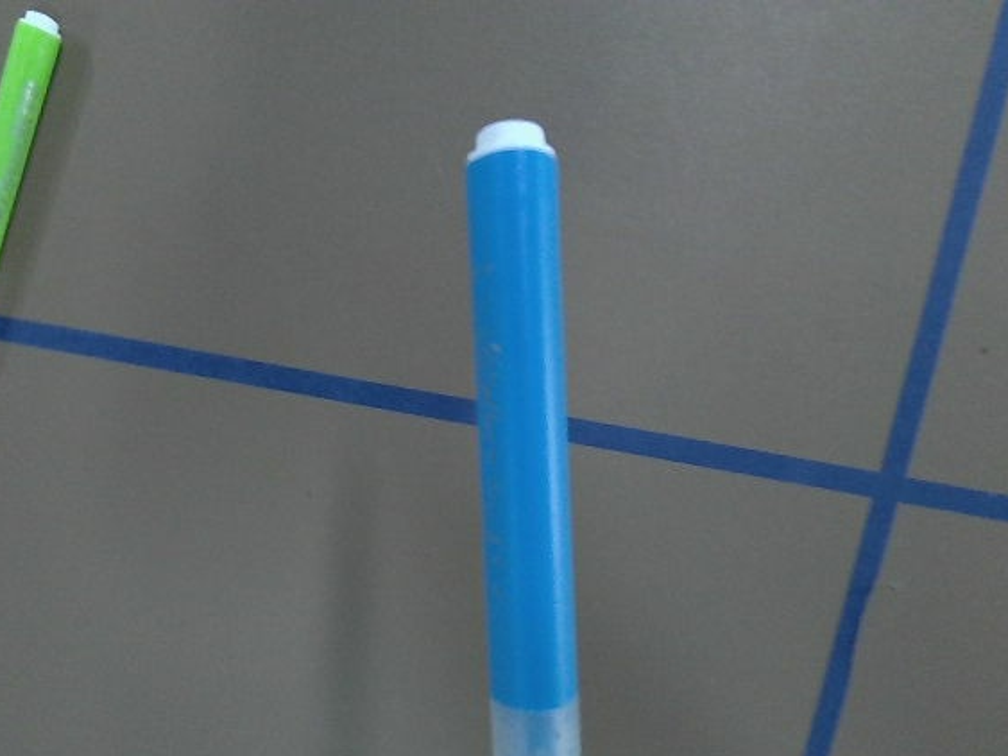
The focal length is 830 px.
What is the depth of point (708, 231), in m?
0.33
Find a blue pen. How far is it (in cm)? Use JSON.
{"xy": [512, 169], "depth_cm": 11.8}
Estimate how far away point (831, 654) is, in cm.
34.8
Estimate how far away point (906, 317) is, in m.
0.33
